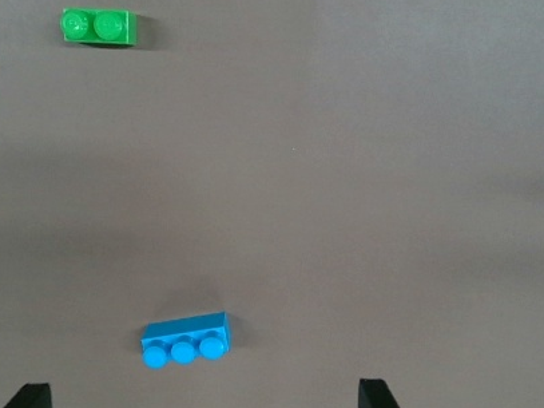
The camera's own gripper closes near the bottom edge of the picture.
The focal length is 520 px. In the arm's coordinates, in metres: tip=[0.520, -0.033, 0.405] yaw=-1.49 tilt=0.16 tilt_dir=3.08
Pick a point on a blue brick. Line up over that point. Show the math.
Blue brick: pixel (185, 340)
Spot straight below the gripper: (239, 158)
Error right in the image ≈ -0.064 m
Error up in the image ≈ -0.196 m
Image right, in the arm's axes = (cos(yaw), sin(yaw)) = (cos(-1.49), sin(-1.49)) = (0.081, -0.997)
Image up, in the arm's axes = (-sin(yaw), cos(yaw)) = (0.997, 0.081)
Move = error right · image right + error up · image up = -0.064 · (0.081, -0.997) + (-0.196) · (0.997, 0.081) = (-0.201, 0.048) m
Goal = tip + move = (0.520, -0.033) + (-0.201, 0.048) = (0.319, 0.015) m
Distance to move = √((-0.201)² + 0.048²) = 0.207 m
Lined up to begin with (within 0.02 m)? 0.207 ≥ 0.02, so no
